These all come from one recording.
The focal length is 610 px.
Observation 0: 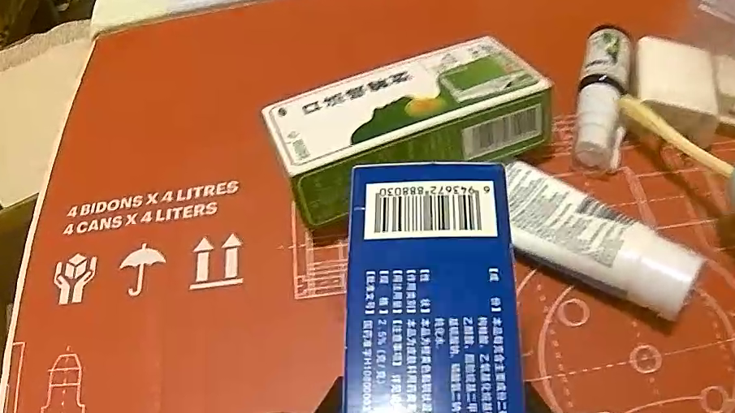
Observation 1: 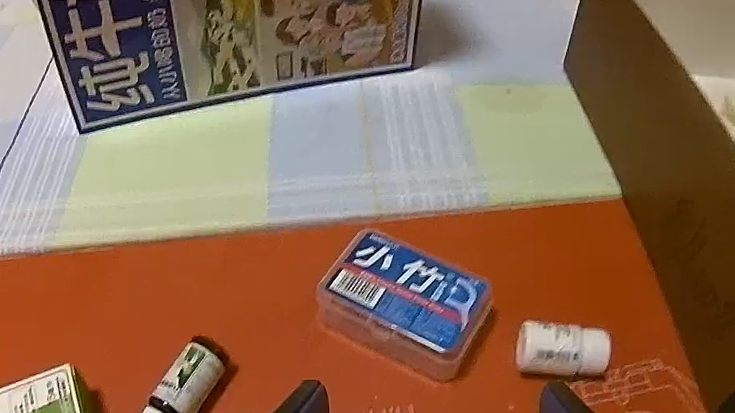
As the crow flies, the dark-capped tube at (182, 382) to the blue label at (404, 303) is 4.7in.
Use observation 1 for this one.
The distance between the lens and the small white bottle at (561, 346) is 12.1in.
